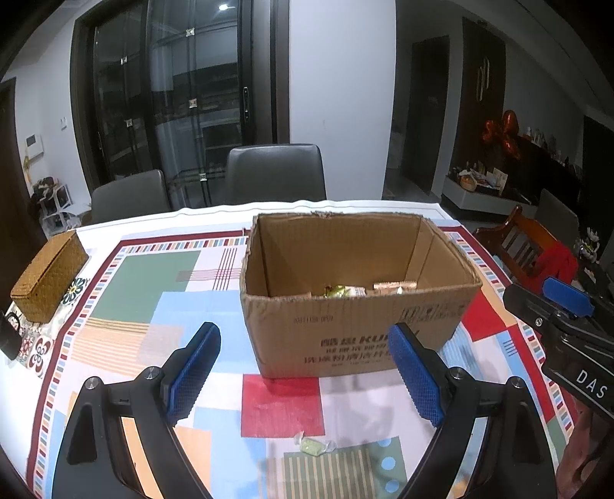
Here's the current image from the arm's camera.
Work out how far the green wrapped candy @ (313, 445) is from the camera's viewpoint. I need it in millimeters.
199mm.
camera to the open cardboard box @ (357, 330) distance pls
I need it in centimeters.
20.4cm.
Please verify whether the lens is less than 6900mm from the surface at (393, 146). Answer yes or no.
Yes.
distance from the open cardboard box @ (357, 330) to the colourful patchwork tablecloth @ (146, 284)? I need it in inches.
16.3in.
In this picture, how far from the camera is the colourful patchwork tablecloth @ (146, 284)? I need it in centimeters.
39.6cm.
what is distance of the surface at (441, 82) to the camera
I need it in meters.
1.768m.
